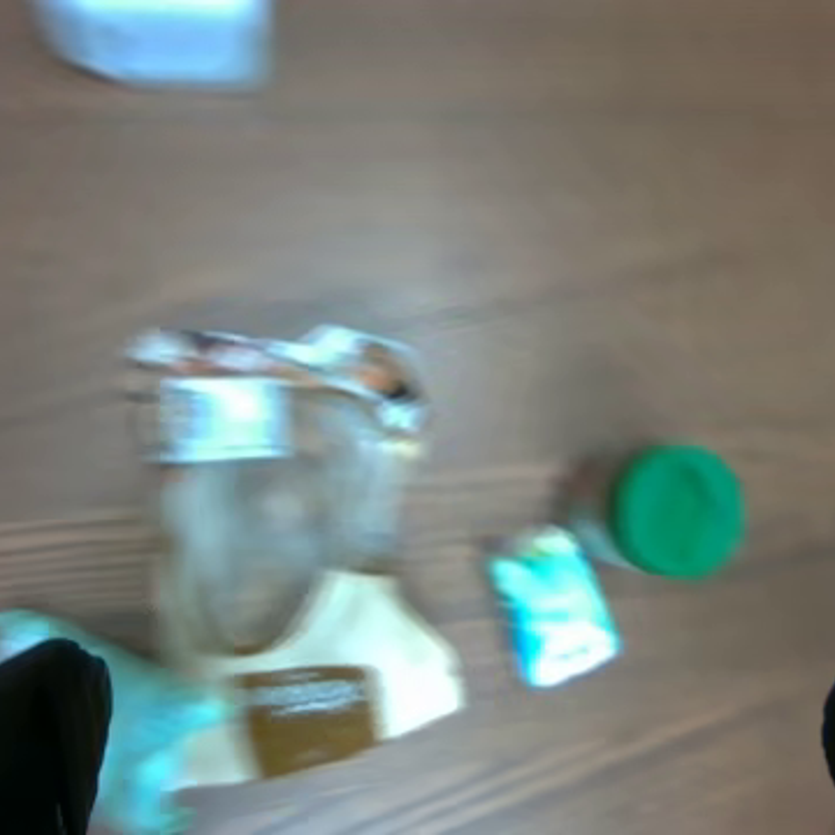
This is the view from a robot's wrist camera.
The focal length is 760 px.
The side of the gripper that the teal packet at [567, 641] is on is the right.
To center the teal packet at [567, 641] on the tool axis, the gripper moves 6 centimeters right and 21 centimeters down.
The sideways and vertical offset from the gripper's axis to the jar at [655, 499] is 9 centimeters right and 12 centimeters down.
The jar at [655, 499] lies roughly 28 centimeters from the fingertips.
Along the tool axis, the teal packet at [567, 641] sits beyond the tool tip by 24 centimeters.
